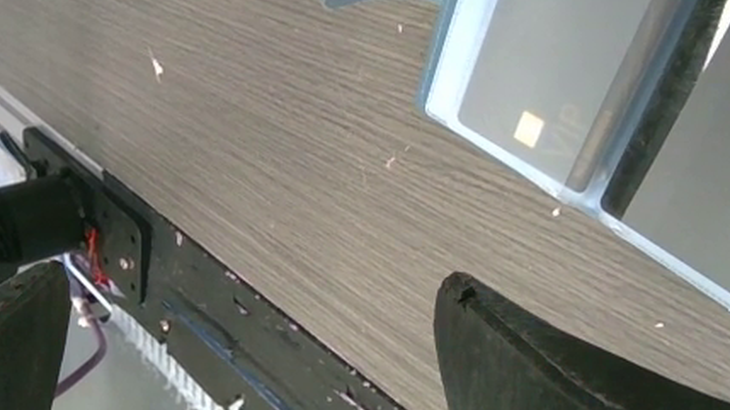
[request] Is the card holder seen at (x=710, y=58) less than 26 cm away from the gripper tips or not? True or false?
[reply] true
